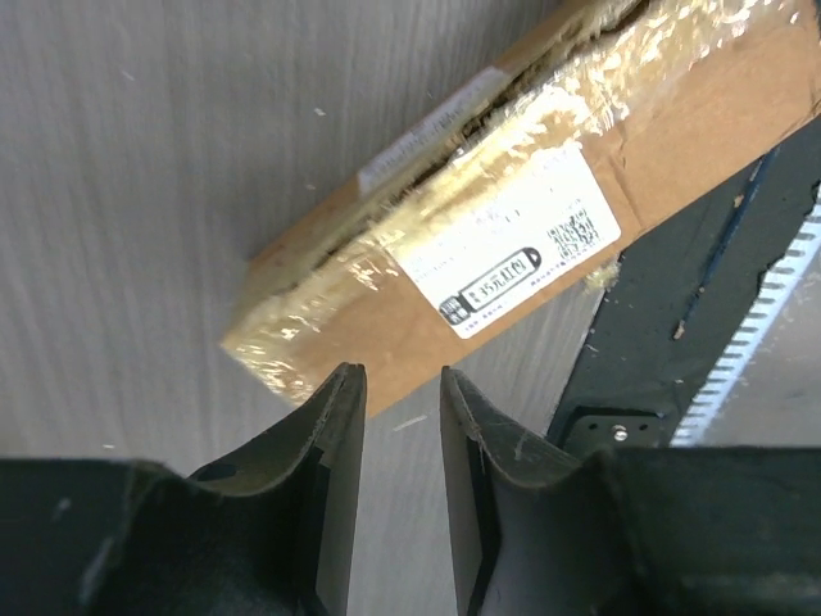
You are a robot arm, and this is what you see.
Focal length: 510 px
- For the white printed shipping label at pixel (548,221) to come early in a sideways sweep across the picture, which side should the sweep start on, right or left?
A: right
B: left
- A
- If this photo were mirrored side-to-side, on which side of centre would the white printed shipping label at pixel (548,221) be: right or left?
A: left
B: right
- A
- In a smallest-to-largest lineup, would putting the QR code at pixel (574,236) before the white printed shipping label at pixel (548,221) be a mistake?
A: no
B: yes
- A
